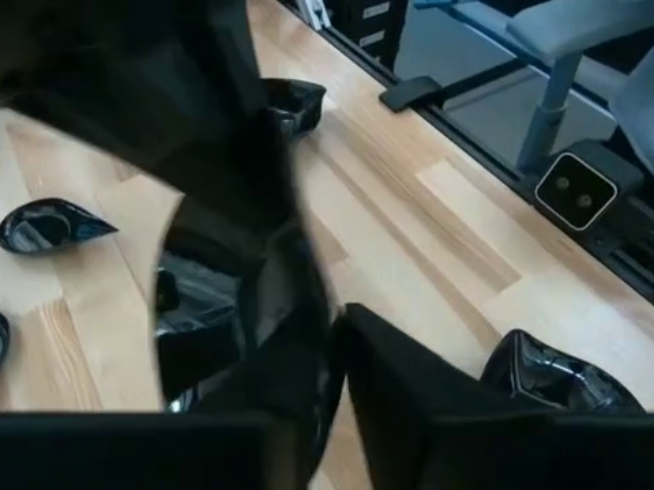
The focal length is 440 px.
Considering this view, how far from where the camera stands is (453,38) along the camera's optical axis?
87.37 inches

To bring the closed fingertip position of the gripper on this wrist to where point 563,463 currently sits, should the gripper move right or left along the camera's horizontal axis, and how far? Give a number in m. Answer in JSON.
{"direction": "right", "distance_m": 0.018}

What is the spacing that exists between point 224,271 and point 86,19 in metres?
0.066

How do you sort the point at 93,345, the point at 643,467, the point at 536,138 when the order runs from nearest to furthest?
the point at 643,467 → the point at 93,345 → the point at 536,138

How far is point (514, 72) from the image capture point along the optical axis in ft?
6.836

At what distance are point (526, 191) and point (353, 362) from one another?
298mm

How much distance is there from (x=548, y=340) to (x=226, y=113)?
0.251m

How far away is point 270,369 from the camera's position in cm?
7.0

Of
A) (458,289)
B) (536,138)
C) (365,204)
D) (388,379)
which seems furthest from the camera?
(536,138)

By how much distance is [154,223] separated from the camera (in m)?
0.313

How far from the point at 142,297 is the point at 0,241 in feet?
0.368

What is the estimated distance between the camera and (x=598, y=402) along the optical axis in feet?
0.757

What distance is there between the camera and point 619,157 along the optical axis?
297 millimetres

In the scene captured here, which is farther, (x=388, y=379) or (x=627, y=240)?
(x=627, y=240)

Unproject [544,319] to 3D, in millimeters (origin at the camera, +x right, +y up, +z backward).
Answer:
(135, -47, -286)

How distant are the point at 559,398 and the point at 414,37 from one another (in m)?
2.275

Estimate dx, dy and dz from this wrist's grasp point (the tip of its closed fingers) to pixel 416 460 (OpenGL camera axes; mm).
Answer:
(11, -11, 47)

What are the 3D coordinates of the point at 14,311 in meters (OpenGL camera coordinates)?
(-0.200, -0.042, -0.265)

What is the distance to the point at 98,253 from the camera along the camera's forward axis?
29.5 centimetres

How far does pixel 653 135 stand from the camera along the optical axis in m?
0.306

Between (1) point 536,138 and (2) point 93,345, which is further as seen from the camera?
(1) point 536,138

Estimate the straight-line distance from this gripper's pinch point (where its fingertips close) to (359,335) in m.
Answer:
0.021

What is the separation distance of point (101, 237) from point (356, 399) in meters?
0.271

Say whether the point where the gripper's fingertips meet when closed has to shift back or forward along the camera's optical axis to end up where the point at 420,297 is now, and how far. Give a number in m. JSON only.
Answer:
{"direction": "forward", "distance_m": 0.180}

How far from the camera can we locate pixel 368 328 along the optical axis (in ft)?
0.294

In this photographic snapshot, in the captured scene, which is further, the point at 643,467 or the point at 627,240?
the point at 627,240

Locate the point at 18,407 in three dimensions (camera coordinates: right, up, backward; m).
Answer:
(-0.173, -0.091, -0.231)
